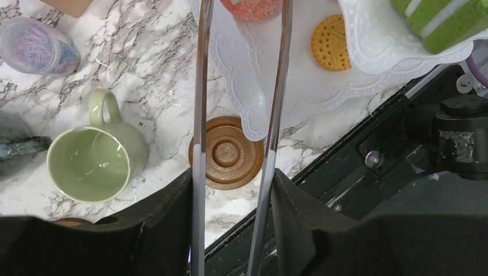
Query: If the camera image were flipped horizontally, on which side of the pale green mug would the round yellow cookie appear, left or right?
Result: left
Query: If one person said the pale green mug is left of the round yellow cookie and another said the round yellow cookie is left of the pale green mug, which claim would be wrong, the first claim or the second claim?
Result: the second claim
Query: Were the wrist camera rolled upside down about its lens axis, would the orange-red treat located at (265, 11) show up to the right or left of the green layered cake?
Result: right
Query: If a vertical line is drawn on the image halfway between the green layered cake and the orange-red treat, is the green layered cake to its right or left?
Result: right
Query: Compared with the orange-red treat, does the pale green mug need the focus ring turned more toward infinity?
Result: yes
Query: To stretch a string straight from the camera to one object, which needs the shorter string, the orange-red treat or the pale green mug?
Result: the orange-red treat
